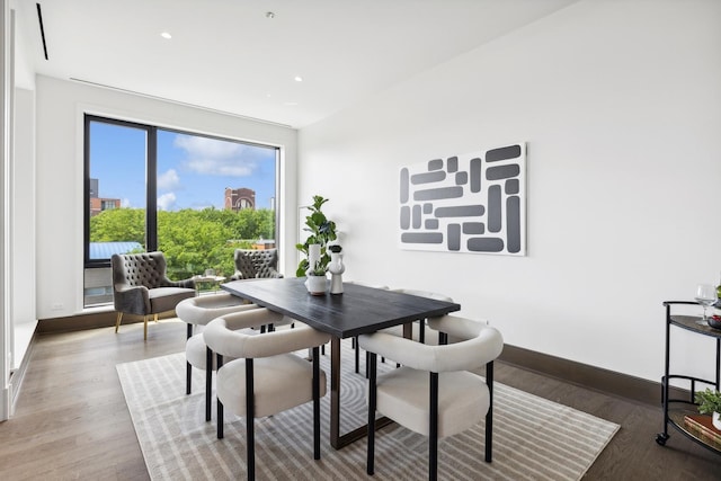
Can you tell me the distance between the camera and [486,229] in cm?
342

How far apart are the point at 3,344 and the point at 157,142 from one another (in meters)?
3.57

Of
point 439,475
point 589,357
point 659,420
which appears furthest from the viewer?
point 589,357

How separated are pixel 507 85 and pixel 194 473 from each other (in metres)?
3.73

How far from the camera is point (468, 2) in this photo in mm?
2803

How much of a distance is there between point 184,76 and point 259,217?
2.61 meters

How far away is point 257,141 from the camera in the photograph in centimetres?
595

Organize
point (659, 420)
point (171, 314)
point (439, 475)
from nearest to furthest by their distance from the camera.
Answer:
point (439, 475)
point (659, 420)
point (171, 314)

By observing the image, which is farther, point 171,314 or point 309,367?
point 171,314

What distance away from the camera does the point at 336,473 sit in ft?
5.86

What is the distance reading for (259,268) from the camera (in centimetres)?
554

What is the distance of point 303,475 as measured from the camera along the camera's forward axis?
5.80 feet

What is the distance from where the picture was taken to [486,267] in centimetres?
346

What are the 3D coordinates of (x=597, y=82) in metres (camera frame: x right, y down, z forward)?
(1.83, -1.22, 2.73)

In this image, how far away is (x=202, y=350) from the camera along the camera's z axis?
221cm

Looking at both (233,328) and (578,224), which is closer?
(233,328)

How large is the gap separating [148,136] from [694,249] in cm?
606

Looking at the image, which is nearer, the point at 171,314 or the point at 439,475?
the point at 439,475

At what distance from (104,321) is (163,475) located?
140 inches

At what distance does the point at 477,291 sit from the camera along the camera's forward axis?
11.6 feet

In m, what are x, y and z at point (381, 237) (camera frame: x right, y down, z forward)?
(0.27, -0.04, 4.64)

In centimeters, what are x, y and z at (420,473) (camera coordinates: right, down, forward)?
(30, 117, 178)

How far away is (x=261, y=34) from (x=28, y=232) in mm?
3373
